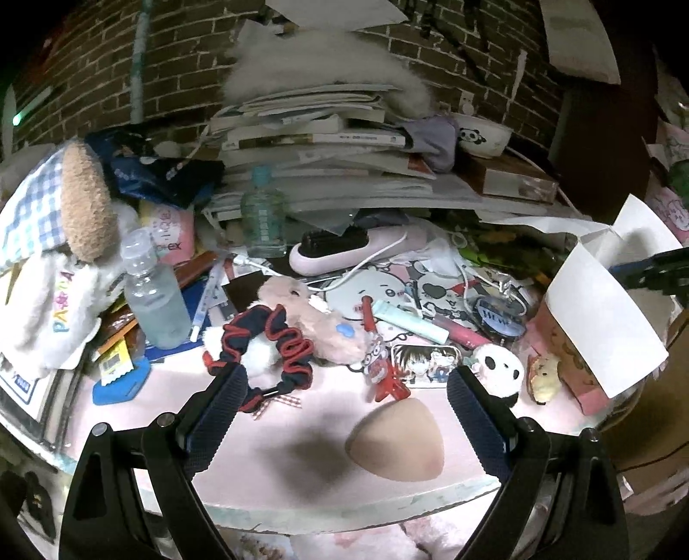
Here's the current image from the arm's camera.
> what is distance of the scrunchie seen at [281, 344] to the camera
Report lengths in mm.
176 mm
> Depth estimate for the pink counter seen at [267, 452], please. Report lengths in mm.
152 mm
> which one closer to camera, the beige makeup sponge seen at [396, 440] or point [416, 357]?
The beige makeup sponge seen at [396, 440]
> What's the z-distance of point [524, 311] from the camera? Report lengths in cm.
29 cm
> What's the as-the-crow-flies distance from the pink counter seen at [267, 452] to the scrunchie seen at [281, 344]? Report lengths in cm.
8 cm
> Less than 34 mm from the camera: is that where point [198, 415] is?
No
